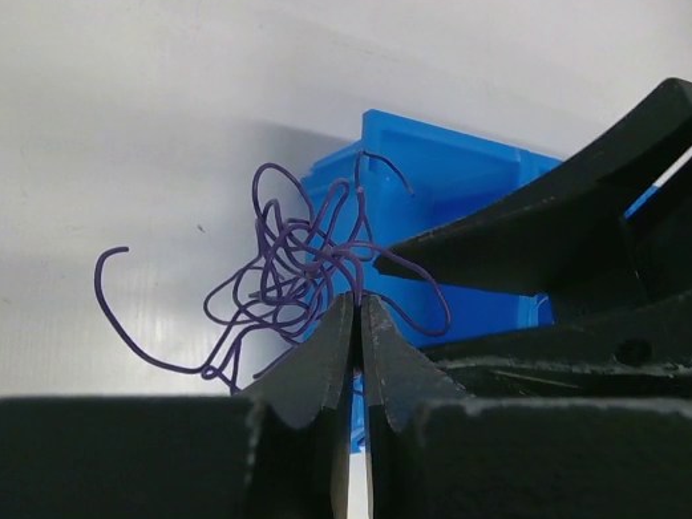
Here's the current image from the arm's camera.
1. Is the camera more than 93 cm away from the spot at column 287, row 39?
Nope.
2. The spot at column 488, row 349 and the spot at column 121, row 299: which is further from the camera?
spot at column 121, row 299
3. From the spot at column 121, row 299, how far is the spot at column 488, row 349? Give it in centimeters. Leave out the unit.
28.5
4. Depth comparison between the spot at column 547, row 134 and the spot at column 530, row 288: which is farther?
spot at column 547, row 134
